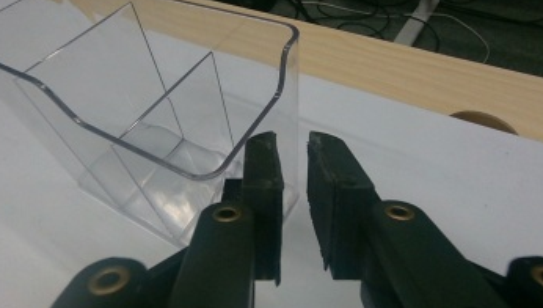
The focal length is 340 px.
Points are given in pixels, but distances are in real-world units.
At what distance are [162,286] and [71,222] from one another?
0.159 m

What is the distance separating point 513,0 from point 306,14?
35.08 inches

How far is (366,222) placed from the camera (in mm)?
74

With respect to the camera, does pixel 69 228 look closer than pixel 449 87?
Yes

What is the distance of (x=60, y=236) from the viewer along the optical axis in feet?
0.611

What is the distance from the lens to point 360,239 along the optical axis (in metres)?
0.078

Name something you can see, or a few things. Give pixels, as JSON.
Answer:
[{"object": "clear divided organiser", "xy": [142, 110]}]

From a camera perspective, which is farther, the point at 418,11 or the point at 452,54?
the point at 418,11

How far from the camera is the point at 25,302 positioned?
16.5 cm

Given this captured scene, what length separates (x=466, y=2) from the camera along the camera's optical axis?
1.486m

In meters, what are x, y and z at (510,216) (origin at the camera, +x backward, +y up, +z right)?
(-0.176, -0.031, 0.121)

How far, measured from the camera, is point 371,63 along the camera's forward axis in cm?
29.2

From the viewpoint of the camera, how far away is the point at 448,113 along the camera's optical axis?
25.2cm

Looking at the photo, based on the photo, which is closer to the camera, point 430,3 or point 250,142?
point 250,142

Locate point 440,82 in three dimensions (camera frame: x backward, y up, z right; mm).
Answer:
(-272, 57, 134)

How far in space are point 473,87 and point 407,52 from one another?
0.062 meters

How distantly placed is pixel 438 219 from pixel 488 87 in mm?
149

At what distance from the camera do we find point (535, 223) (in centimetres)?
17.3
